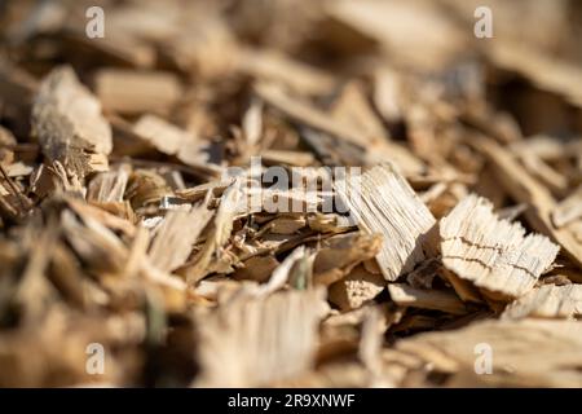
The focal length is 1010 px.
Query: What distance is the pale wood chip at pixel 260,339 from the camera at? Use cm.
Result: 22.3 centimeters from the camera.
